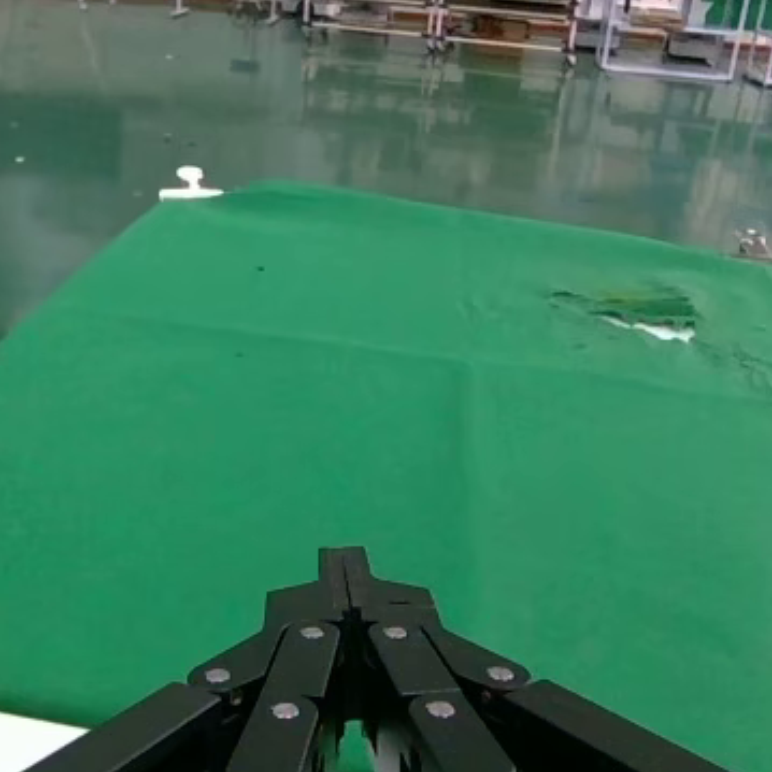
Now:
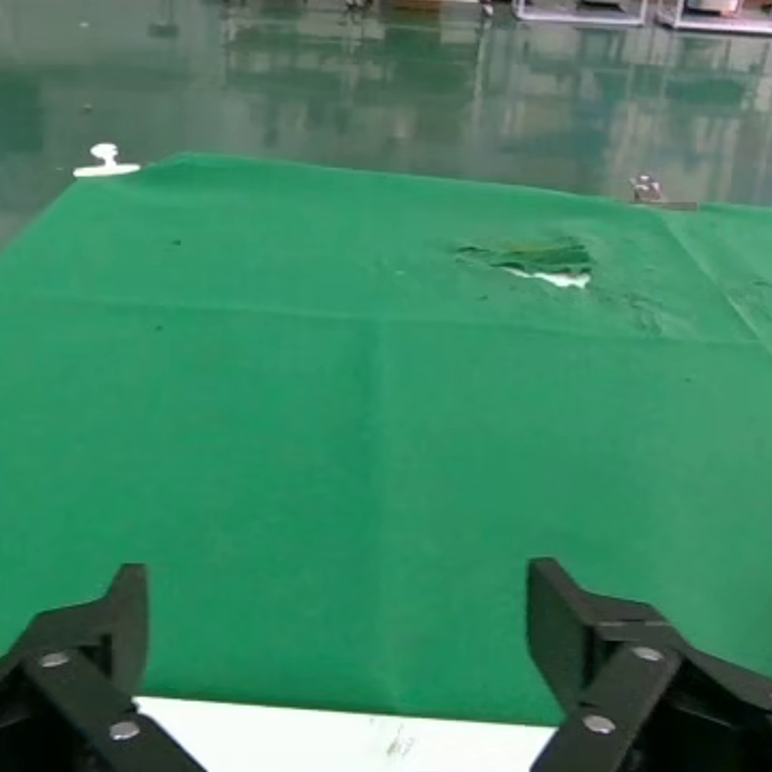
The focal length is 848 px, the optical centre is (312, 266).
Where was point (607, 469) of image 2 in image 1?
[723, 541]
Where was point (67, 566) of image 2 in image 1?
[138, 599]
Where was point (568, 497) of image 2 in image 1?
[680, 569]
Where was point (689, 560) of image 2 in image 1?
out of view
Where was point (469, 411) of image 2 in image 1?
[568, 466]
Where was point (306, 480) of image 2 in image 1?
[392, 527]
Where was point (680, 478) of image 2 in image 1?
out of view
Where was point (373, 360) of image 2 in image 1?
[463, 403]
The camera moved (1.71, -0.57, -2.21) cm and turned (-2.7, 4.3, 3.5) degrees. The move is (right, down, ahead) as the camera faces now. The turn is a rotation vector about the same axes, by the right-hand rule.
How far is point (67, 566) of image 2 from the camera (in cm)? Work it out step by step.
In image 1: (138, 599)
Lens distortion: small
Corrected for the turn = (138, 599) rotated by (2.7, -4.3, -3.5) degrees = (94, 571)
Shift in x = 94 - 67 = 27 px
Pixels from centre = 94 - 312 = -218 px
Depth = (focal length × move right - pixels from centre × move ahead) / shift = (848 × 1.71 - (-218) × (-2.21)) / 27 = (1450.08 - 481.78) / 27 = 968.3 / 27 = 35.9 cm
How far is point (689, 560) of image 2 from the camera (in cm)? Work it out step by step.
In image 1: out of view, so can't triangulate
Depth by eye ≈ 38.1 cm
